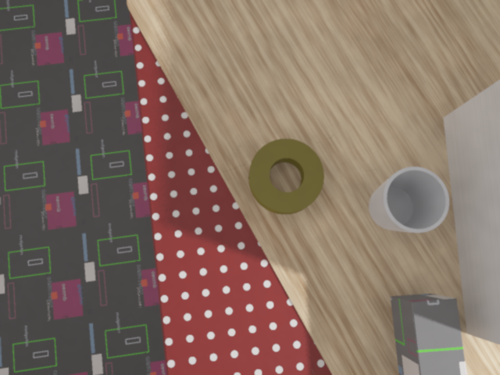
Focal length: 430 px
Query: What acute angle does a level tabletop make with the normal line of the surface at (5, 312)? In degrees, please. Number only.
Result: 90
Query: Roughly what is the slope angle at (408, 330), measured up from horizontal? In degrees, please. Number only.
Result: 90
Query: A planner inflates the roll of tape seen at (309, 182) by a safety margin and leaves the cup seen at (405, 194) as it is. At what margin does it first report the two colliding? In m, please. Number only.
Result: 0.05
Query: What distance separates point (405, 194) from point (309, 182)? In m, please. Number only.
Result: 0.09
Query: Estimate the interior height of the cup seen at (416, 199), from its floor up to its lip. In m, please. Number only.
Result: 0.05
